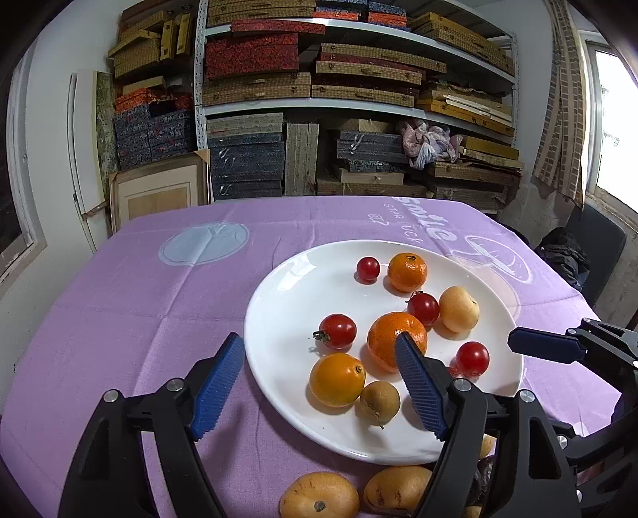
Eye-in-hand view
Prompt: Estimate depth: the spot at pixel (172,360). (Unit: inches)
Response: approximately 7.5 inches

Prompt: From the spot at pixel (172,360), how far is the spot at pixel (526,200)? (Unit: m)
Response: approximately 1.894 metres

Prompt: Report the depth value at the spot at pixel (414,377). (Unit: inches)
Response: approximately 3.6 inches

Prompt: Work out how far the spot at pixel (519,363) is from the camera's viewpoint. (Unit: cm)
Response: approximately 14.8 centimetres

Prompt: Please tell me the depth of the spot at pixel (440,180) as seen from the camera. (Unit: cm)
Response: approximately 118.3 centimetres

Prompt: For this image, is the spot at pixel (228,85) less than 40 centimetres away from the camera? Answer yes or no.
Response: no

